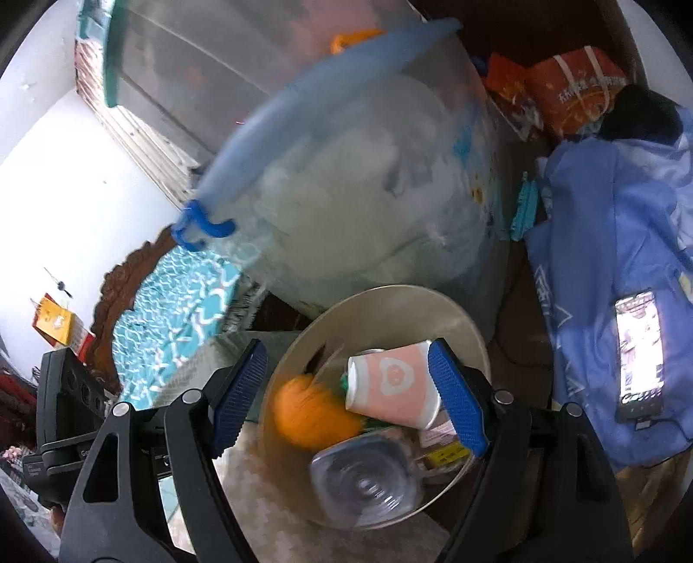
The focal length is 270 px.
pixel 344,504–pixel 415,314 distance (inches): 6.6
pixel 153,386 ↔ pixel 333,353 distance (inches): 21.9
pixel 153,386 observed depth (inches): 20.1
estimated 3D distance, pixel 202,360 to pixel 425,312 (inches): 15.4
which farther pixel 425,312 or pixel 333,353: pixel 333,353
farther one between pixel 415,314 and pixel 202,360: pixel 202,360
